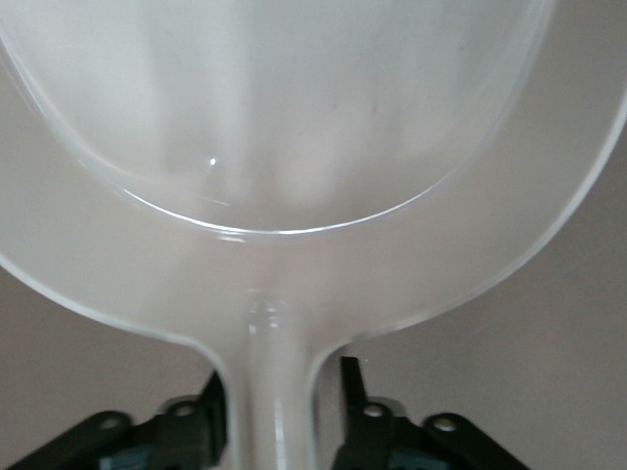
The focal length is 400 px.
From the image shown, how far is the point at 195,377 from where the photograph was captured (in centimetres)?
21.2

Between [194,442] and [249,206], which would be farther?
[249,206]

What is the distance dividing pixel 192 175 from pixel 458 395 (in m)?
0.18

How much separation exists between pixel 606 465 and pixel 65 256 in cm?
30.6

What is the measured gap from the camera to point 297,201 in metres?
0.18

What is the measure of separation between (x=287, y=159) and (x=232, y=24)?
5.6cm

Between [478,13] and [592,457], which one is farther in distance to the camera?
[592,457]

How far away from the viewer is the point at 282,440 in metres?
0.14

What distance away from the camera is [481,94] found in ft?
0.53

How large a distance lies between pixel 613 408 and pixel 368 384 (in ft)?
0.45

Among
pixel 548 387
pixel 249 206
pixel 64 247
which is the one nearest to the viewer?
pixel 64 247

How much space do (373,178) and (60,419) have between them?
22.3 centimetres

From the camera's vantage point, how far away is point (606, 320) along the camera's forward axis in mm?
195

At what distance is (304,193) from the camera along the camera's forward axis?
0.18 meters

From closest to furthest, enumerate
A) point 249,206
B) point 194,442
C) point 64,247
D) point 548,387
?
point 194,442 < point 64,247 < point 249,206 < point 548,387

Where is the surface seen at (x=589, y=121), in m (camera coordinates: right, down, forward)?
(0.099, -0.041, 0.142)

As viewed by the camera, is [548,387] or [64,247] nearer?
[64,247]

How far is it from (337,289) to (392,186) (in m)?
0.05

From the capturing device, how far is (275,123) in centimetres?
16.7

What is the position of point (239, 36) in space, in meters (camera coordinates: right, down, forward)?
(-0.028, -0.076, 0.154)

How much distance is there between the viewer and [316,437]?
0.738ft

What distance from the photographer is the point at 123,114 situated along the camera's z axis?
0.17 m

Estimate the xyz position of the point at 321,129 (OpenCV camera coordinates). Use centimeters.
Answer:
(0.3, -4.4, 16.8)
